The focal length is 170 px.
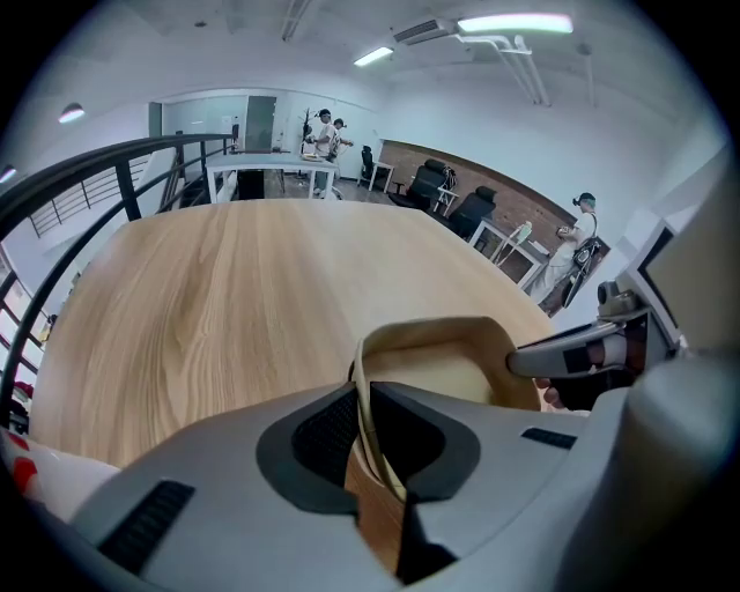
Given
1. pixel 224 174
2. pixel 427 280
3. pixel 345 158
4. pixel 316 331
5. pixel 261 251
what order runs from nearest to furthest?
pixel 316 331 < pixel 261 251 < pixel 427 280 < pixel 224 174 < pixel 345 158

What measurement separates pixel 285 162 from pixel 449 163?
2.85 m

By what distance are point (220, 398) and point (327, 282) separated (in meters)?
0.20

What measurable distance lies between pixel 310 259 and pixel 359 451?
283mm

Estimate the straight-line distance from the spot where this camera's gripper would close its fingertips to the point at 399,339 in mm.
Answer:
40

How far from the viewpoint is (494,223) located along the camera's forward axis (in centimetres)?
149.9

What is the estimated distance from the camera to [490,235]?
2297mm

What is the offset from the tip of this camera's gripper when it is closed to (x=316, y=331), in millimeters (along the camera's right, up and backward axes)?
(-66, 11, -94)

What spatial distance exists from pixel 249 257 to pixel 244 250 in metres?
0.03

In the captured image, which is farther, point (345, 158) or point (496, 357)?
point (345, 158)

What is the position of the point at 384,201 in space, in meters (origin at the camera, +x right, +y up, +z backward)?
(0.446, 2.051, -3.498)

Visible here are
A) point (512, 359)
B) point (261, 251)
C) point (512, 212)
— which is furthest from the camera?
point (512, 212)

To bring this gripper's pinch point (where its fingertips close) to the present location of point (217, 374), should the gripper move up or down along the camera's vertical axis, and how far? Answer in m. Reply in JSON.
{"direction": "down", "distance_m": 0.026}

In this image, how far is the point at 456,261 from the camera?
0.45 meters

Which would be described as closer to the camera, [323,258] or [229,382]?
[229,382]

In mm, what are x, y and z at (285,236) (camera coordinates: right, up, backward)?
(-164, 124, -333)

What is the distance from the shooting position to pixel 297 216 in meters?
0.41

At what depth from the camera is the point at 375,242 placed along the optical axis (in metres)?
0.40

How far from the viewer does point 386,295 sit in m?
0.28

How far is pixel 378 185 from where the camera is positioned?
13.980 feet

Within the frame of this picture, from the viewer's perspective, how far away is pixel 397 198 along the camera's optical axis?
222.3cm

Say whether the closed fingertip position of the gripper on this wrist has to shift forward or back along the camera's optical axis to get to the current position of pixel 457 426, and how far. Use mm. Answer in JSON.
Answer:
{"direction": "back", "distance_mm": 54}

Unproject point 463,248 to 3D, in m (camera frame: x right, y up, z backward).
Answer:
(0.353, 0.171, -0.559)

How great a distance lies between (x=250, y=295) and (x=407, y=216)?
2.011 feet

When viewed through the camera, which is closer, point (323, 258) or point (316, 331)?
point (316, 331)

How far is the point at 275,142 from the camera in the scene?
11.621 ft

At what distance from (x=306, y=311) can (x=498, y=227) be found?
2071mm
